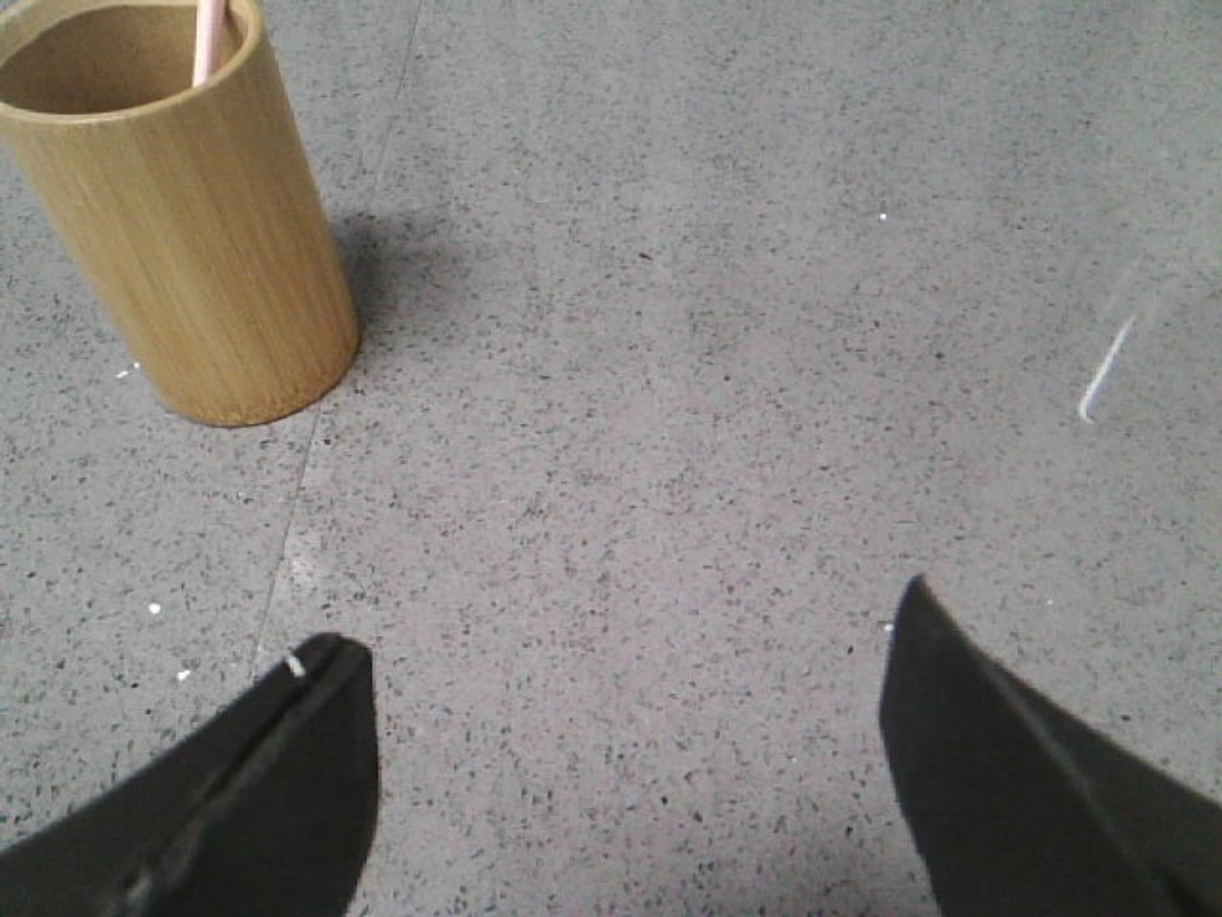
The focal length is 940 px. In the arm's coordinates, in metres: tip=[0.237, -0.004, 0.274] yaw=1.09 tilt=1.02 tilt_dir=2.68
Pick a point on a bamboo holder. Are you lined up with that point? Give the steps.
Bamboo holder: pixel (176, 190)
Where the gripper would land, going straight down: below the picture
Error right in the picture ~ -0.126 m
Error up in the picture ~ 0.176 m
Picture right, in the arm's axes = (cos(yaw), sin(yaw)) = (cos(1.09), sin(1.09)) = (0.462, 0.887)
Picture up, in the arm's axes = (-sin(yaw), cos(yaw)) = (-0.887, 0.462)
Move = error right * picture right + error up * picture up = -0.126 * (0.462, 0.887) + 0.176 * (-0.887, 0.462) = (-0.214, -0.030) m
New position = tip + move = (0.237, -0.004) + (-0.214, -0.030) = (0.023, -0.034) m
Length of the move = sqrt((-0.214)**2 + (-0.030)**2) = 0.216 m
Lined up (within 0.02 m)? 0.216 >= 0.02, so no
